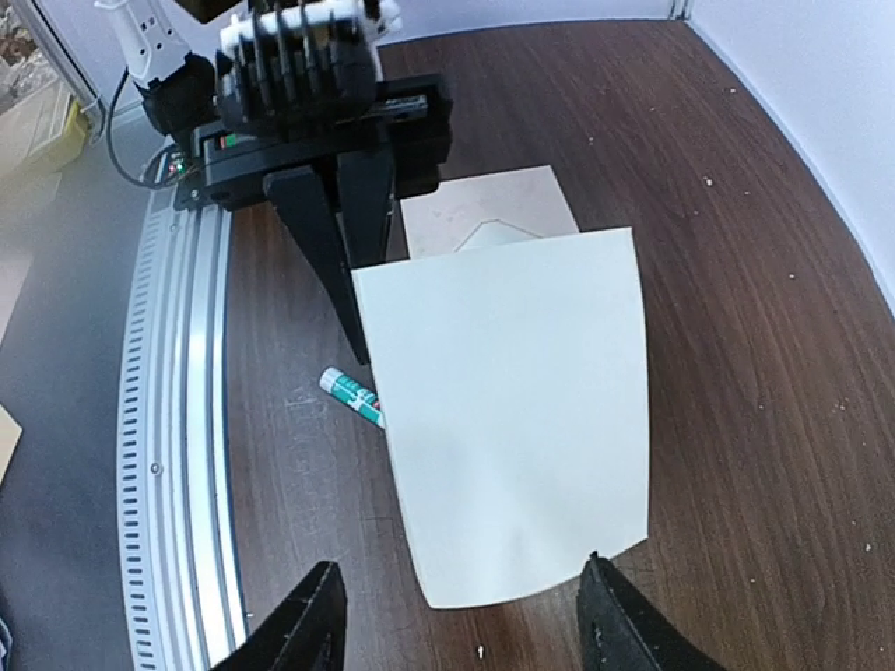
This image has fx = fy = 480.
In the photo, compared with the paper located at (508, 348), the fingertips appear lower.
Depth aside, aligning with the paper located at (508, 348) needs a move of 2 cm right and 2 cm up.
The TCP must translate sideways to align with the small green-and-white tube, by 9 cm left.
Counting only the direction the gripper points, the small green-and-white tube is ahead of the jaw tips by 25 cm.
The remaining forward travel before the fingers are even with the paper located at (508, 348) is 8 cm.
